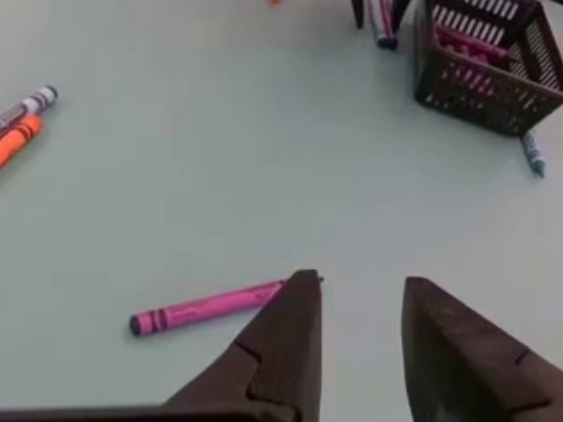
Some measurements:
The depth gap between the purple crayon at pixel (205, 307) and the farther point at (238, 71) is 127 millimetres.
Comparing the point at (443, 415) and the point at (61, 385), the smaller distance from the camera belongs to the point at (443, 415).
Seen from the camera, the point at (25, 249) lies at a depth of 244 millimetres.
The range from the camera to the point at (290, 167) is 325 millimetres.
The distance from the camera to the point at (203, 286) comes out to 256 millimetres.
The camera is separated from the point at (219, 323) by 246 millimetres.
